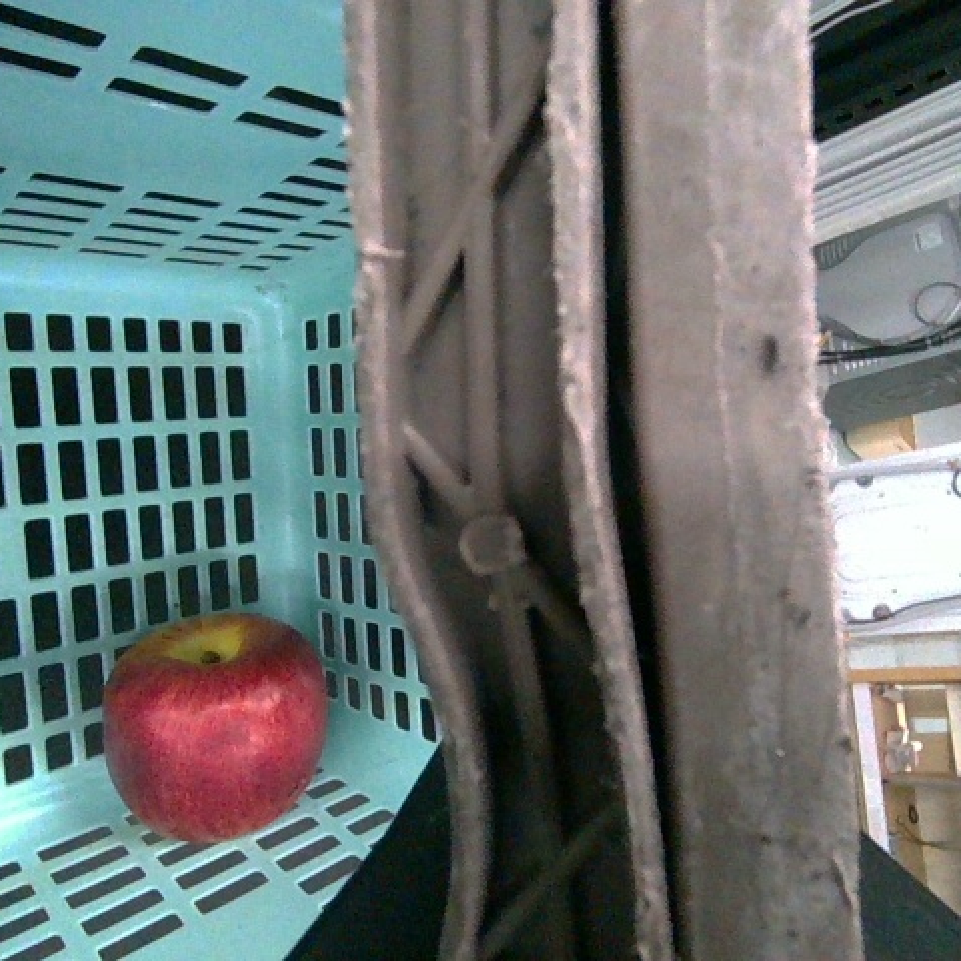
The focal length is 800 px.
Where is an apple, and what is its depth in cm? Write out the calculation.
Pixel: (215, 721)
Opposite edges: (215, 615), (215, 841)
Span in the image = 841 − 615 = 226 px
Real span ≈ 7.9 cm
Distance = focal length × real span / span in the image = 800 × 7.9 / 226 = 28.0 cm
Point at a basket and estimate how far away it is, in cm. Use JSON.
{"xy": [75, 401], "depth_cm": 29.4}
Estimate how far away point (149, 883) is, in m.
0.272
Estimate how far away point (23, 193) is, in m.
0.225
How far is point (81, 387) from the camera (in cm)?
29.5
